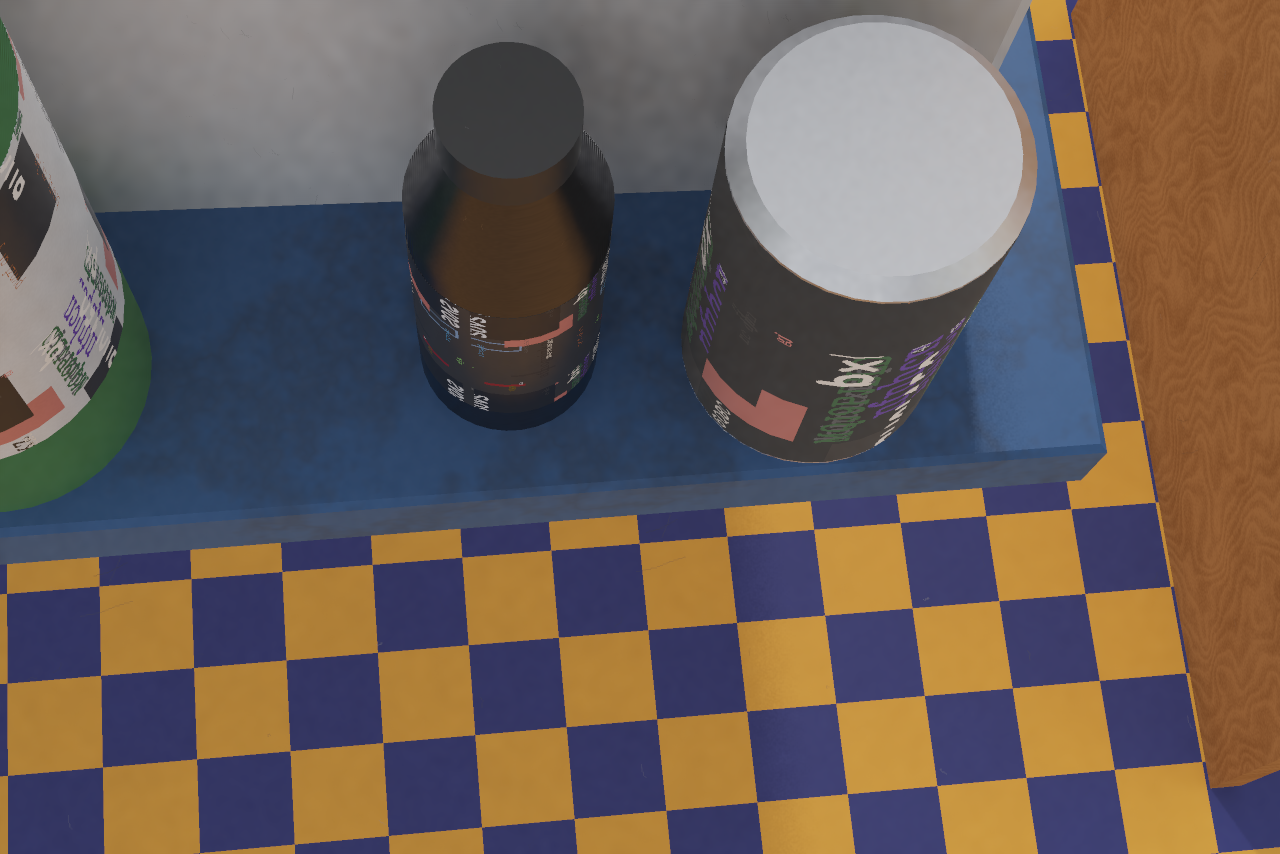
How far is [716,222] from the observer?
44.5 centimetres

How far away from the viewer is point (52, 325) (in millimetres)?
437

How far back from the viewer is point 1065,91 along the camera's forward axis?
142.0 cm

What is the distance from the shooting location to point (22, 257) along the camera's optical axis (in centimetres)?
40.6

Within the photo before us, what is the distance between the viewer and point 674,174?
540mm

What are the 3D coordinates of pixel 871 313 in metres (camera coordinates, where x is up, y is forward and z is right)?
(0.024, 0.423, 0.048)

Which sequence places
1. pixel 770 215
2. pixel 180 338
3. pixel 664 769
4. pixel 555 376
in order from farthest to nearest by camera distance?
pixel 664 769 → pixel 180 338 → pixel 555 376 → pixel 770 215

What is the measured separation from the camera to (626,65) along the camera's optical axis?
480 millimetres

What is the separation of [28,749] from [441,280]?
2.929 feet

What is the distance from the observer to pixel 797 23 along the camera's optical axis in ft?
1.528

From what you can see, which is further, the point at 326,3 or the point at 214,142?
the point at 214,142

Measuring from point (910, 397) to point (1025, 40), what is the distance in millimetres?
133

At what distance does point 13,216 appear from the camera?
393 mm

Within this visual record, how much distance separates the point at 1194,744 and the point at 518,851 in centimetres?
42.9

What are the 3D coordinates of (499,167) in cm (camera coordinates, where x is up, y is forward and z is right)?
(5.1, 40.0, -2.8)

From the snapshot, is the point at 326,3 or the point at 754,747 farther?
the point at 754,747

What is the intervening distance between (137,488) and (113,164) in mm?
82
